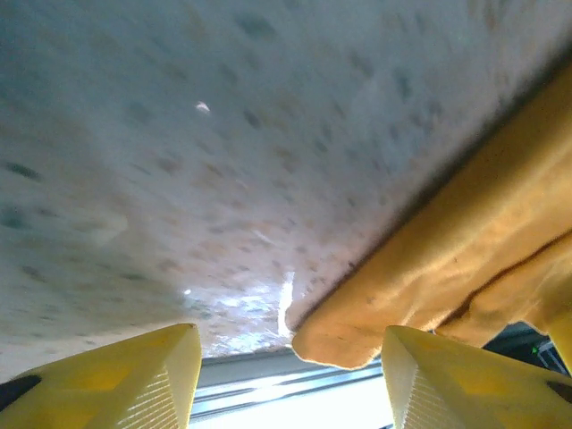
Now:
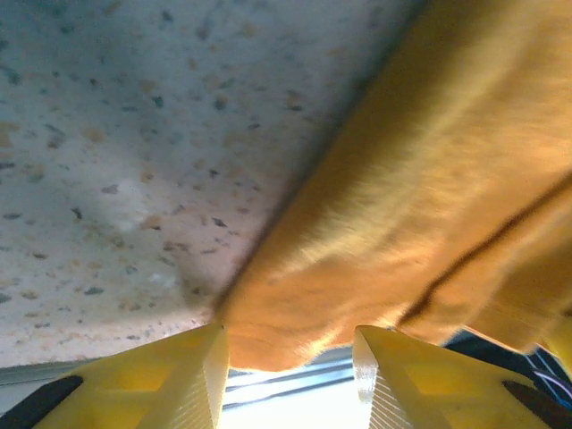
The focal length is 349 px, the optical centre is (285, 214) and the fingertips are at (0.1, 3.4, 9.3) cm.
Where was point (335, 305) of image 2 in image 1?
[403, 311]
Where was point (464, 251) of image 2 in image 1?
[503, 267]
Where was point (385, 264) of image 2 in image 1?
[444, 278]
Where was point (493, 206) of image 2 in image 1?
[536, 233]
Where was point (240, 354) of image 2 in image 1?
[324, 351]
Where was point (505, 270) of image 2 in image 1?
[537, 282]
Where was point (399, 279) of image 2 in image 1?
[449, 289]
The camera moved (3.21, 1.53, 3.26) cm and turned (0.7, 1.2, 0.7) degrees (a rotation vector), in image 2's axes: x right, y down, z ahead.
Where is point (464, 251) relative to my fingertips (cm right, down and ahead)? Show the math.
Same point in image 1: (503, 267)
Lens distortion: too large to triangulate
Depth ≈ 12.0 cm
Right of the camera = (x - centre x) × depth / focal length = (464 - 285) × 12.0 / 349 = 6.2 cm
Down from the camera = (y - centre y) × depth / focal length = (251 - 214) × 12.0 / 349 = 1.3 cm
From the fingertips = (right, down, depth) - fingertips = (6.2, 1.3, 12.0) - (0.1, 3.4, 9.3) = (6.1, -2.1, 2.7) cm
Would the fingertips close on that exact spot? no
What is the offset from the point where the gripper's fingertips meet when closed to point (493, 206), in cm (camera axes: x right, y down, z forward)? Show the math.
Same point in image 1: (536, 233)
Lens distortion: small
Corrected for the turn = (536, 233) rotated by (-0.7, -1.2, -0.7) degrees = (525, 234)
Disparity in x = 525 - 493 = 32 px
Pixels from centre = 525 - 285 = 240 px
Depth = (focal length × move right - pixels from centre × move ahead) / disparity = (349 × 3.21 - 240 × 3.26) / 32 = (1120.29 - 782.4) / 32 = 337.89 / 32 = 10.6 cm
Right of the camera = (x - centre x) × depth / focal length = (493 - 285) × 10.6 / 349 = 6.3 cm
Down from the camera = (y - centre y) × depth / focal length = (206 - 214) × 10.6 / 349 = -0.2 cm
From the fingertips = (right, down, depth) - fingertips = (6.3, -0.2, 10.6) - (0.1, 3.4, 9.3) = (6.2, -3.6, 1.3) cm
Would the fingertips close on that exact spot? no
